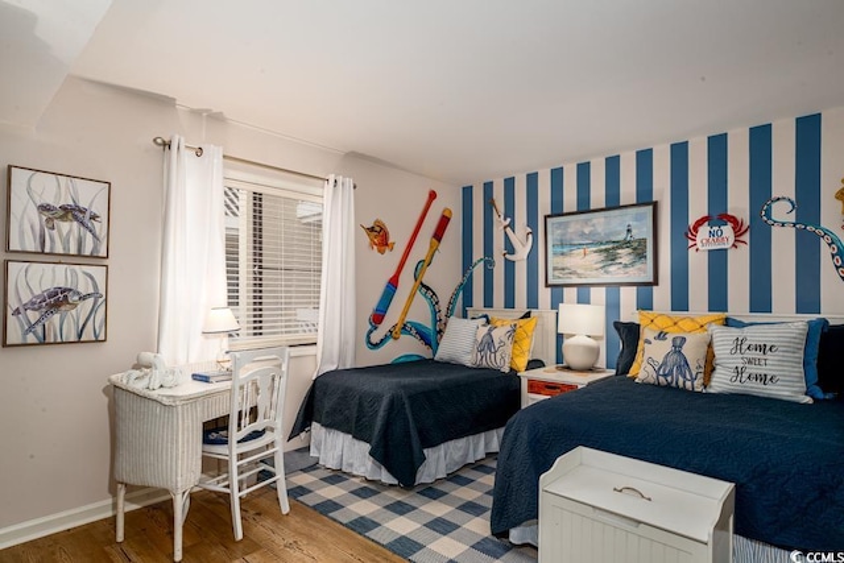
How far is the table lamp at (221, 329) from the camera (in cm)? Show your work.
Opposite edges: (230, 308), (216, 367)
Real size ~ 37.6 cm
Size in pixels = sqrt((230 - 216)**2 + (367 - 308)**2) = 61 px
Focal length ~ 490 px
Depth = focal length * real size / size in pixels = 490 * 37.6 / 61 = 302.0 cm
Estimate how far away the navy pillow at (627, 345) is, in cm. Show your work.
Opposite edges: (624, 321), (627, 374)
Real size ~ 37.6 cm
Size in pixels = sqrt((627 - 624)**2 + (374 - 321)**2) = 53 px
Depth = focal length * real size / size in pixels = 490 * 37.6 / 53 = 347.6 cm
